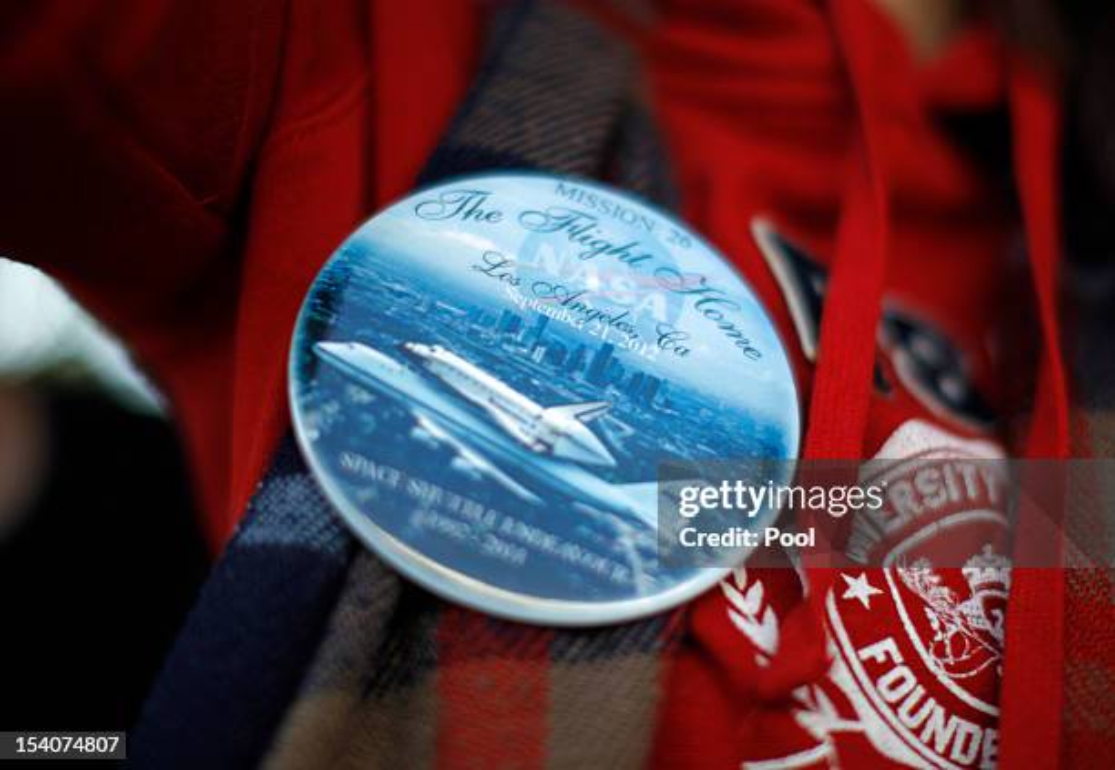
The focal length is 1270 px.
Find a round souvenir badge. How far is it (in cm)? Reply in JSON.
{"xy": [531, 392], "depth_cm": 18.7}
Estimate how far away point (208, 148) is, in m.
0.187
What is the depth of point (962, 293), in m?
0.266
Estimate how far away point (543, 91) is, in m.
0.220
